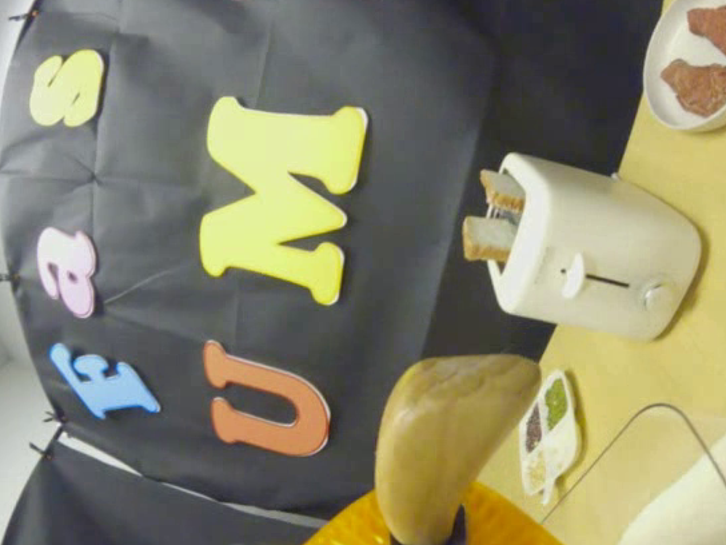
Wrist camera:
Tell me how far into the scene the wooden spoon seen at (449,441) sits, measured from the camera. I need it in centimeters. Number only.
8.9
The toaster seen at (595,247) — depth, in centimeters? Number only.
28.4
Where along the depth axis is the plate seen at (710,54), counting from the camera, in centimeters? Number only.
25.8
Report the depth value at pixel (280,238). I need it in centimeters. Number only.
74.5
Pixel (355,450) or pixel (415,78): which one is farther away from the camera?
pixel (355,450)
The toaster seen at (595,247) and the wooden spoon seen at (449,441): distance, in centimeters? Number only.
25.7
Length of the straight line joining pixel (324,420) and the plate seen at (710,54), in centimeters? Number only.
91.7
